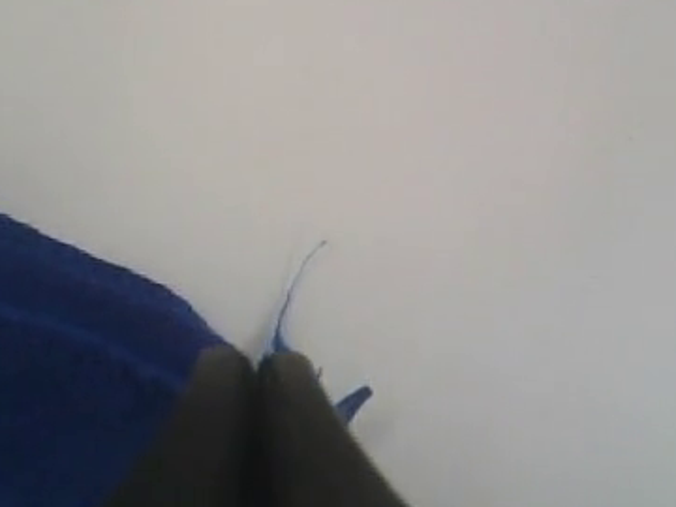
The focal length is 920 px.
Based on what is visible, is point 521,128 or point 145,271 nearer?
point 145,271

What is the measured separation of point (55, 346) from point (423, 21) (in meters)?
0.136

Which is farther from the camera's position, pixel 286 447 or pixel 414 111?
pixel 414 111

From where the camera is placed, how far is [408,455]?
0.205m

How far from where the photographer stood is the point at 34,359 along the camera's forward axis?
18.7cm

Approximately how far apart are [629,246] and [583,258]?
0.014 metres

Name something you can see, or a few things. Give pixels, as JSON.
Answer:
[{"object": "thin loose blue thread", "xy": [293, 290]}]

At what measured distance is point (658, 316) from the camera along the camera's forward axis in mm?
239

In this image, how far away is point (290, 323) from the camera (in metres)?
0.209

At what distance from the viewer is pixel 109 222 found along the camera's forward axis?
0.206m

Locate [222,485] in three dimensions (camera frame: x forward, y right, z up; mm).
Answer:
(85, -10, -21)

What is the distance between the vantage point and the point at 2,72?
0.213 m

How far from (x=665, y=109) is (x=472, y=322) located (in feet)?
0.311

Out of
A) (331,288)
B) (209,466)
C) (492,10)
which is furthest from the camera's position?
(492,10)

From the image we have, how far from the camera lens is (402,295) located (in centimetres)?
22.1

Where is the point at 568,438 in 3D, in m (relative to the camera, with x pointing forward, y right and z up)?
(0.218, 0.051, -0.041)

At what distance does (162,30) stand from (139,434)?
0.338 ft

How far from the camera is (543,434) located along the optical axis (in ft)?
0.711
